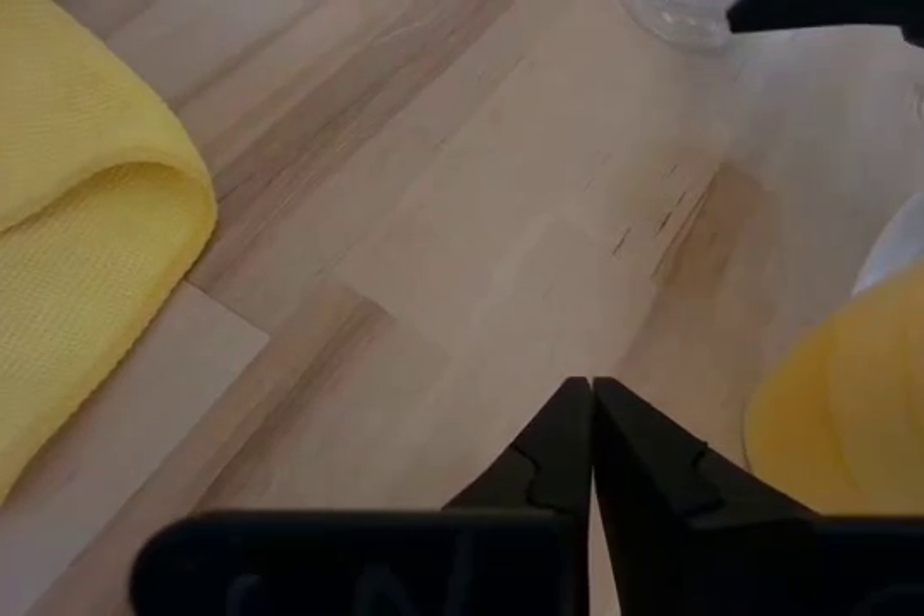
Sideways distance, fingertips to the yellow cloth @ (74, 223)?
13.3 cm left

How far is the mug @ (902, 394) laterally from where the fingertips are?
7.3 cm right

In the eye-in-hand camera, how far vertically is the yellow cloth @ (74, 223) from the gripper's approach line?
2.9 cm up

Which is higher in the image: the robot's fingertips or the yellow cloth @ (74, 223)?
the yellow cloth @ (74, 223)

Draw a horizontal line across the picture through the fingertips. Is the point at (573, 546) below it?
yes

